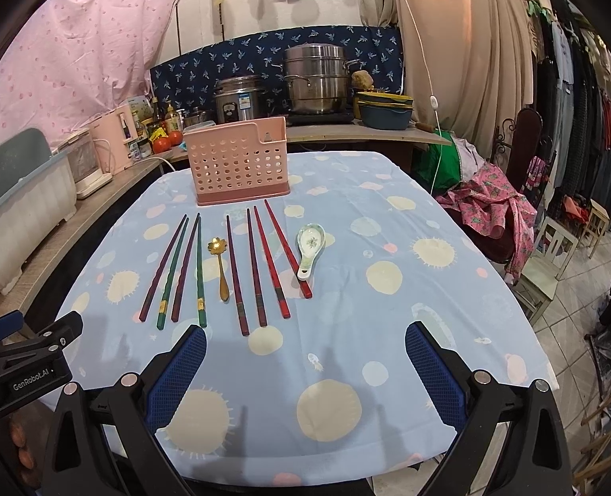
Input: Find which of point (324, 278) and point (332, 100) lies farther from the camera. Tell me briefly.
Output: My answer is point (332, 100).
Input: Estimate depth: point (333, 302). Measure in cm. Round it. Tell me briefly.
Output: It's 26 centimetres away.
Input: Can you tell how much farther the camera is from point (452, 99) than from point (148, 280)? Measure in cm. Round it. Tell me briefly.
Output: Point (452, 99) sits 70 centimetres further back.
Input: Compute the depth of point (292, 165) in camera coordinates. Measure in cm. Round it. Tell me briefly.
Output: It's about 59 centimetres away.
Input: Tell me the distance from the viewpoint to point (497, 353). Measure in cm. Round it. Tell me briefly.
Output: Depth: 18 centimetres.
